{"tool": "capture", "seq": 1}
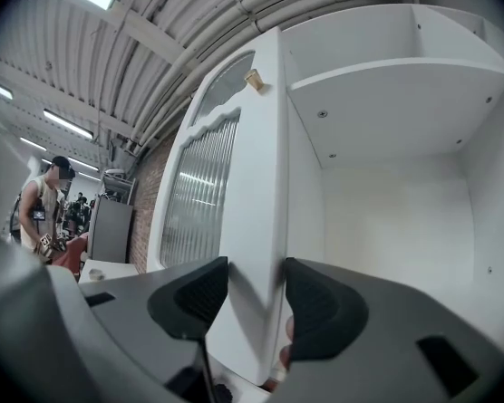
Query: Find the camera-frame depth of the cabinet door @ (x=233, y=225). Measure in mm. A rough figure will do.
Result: 117 millimeters.
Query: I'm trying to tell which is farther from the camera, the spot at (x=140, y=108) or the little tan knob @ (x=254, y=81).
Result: The spot at (x=140, y=108).
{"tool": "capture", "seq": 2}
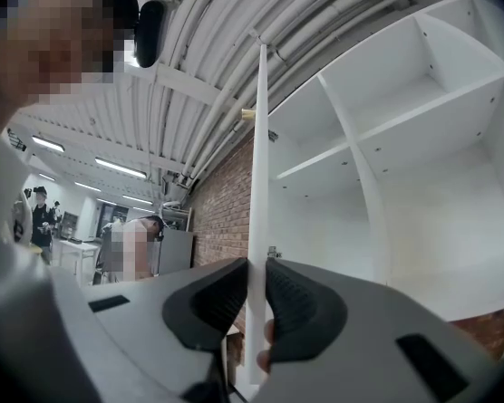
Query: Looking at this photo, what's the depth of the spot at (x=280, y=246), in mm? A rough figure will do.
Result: 416 millimeters.
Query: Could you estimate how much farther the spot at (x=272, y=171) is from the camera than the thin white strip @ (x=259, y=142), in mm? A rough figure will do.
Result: 355 millimeters.
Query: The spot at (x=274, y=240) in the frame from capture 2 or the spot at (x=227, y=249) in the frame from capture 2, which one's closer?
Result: The spot at (x=274, y=240) in the frame from capture 2.
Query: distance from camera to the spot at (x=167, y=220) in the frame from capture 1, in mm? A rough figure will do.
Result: 237 millimeters.
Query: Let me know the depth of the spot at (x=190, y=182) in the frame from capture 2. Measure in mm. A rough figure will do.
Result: 2769 millimeters.
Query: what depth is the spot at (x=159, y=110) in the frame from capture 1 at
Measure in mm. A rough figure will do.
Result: 1216 millimeters.
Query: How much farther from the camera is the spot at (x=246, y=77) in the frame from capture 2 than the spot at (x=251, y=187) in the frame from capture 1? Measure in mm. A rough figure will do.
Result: 925 millimeters.
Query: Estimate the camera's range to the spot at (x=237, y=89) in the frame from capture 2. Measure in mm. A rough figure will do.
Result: 1177 millimeters.
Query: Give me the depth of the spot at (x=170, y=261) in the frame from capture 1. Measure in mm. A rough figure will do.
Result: 197 millimeters.
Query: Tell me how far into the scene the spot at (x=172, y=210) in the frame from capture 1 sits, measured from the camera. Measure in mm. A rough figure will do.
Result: 229 millimeters.
